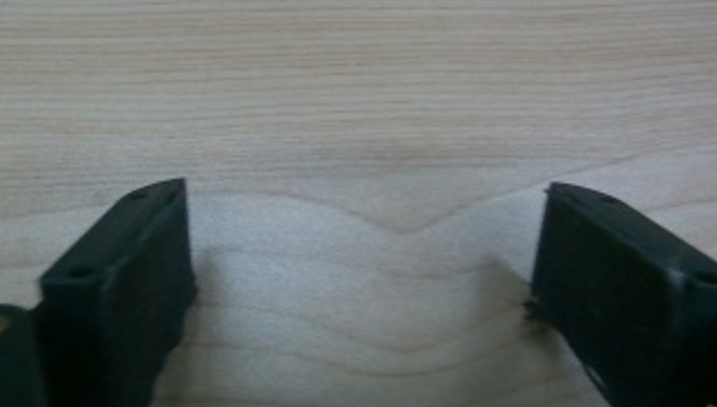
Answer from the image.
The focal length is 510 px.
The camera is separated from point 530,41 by 138 mm.
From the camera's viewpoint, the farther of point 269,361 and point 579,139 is point 579,139.
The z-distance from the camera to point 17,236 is 103 mm.
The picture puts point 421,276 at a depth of 106 mm.
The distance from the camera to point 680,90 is 134 mm.
